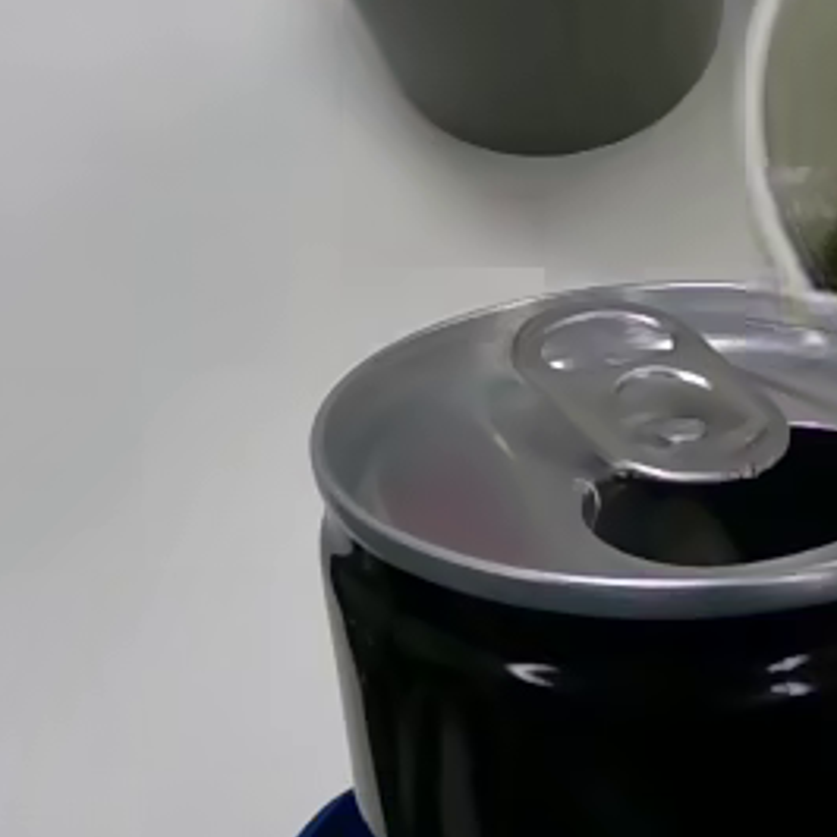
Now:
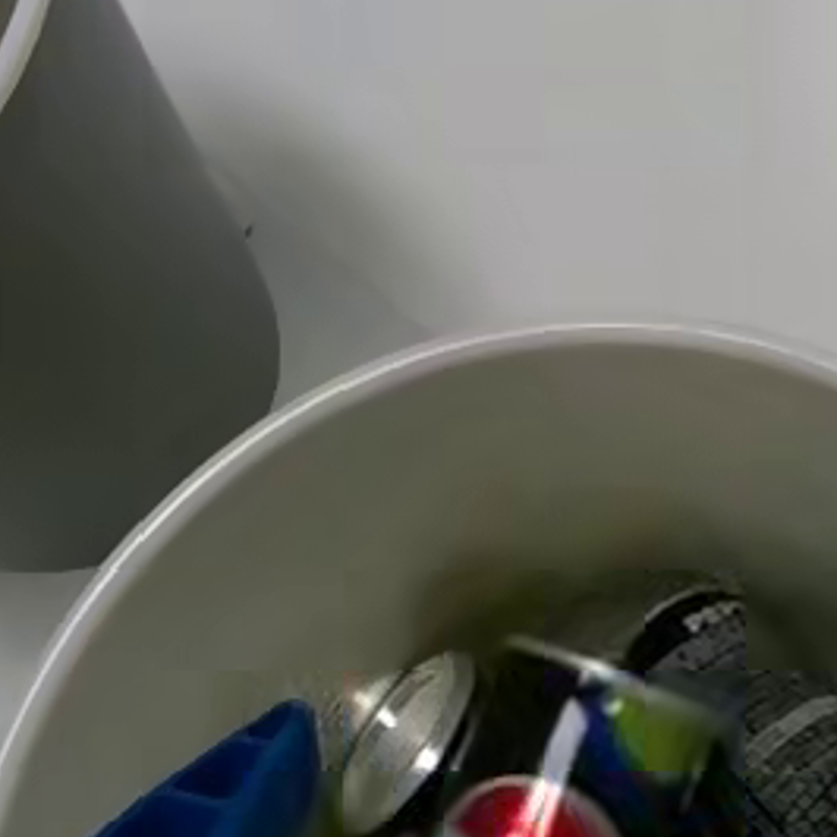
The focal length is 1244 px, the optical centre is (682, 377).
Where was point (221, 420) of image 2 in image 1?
[688, 44]
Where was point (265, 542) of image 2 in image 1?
out of view
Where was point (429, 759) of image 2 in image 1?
out of view
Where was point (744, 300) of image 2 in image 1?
out of view
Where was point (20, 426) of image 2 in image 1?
out of view
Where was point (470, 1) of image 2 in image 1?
out of view
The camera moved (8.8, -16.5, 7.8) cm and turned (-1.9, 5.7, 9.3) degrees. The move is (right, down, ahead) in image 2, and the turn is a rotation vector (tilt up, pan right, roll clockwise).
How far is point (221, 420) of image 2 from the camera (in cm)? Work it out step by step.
In image 1: (688, 44)
Lens distortion: small
Corrected for the turn = (688, 44) rotated by (1.9, -5.7, -9.3) degrees = (506, 11)
Parallax in y = 11 - 420 = -409 px
Pixels from centre = 11 - 377 = -366 px
Depth = (focal length × move down - pixels from centre × move ahead) / parallax = (1244 × (-16.5) - (-366) × 7.8) / (-409) = (-20526 - (-2854.8)) / (-409) = -17671.2 / (-409) = 43.2 cm
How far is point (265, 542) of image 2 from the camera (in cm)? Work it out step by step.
In image 1: out of view, so can't triangulate
Depth by eye ≈ 24.3 cm
